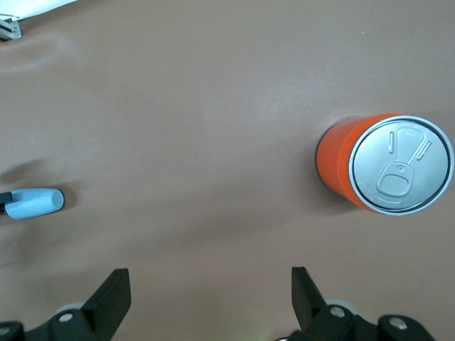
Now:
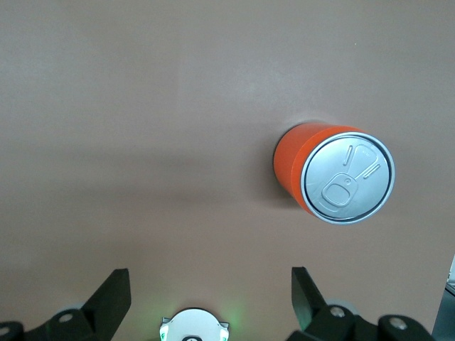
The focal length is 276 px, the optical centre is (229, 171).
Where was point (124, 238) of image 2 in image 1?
[197, 282]
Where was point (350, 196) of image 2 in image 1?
[409, 182]
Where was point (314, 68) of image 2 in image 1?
[329, 69]
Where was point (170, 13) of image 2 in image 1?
[182, 68]
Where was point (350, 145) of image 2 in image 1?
[391, 132]
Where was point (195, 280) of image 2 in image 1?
[275, 308]
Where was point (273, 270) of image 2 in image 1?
[353, 280]
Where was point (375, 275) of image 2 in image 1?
out of view
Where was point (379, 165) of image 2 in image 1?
[429, 141]
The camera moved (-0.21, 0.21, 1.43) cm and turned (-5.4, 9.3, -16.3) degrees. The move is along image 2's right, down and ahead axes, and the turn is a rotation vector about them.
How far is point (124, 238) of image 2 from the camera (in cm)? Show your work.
Same point in image 1: (197, 282)
Lens distortion: small
With the camera's turn undone = (197, 282) rotated by (5.4, -9.3, 16.3) degrees = (126, 237)
Shift in x = 126 − 124 = 2 px, too small to triangulate
Depth by eye ≈ 71.0 cm
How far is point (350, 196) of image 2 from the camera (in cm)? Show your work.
Same point in image 1: (409, 182)
Lens distortion: small
With the camera's turn undone = (409, 182) rotated by (5.4, -9.3, 16.3) degrees = (345, 196)
Shift in x = 345 − 350 = -5 px, too small to triangulate
Depth by eye ≈ 47.8 cm
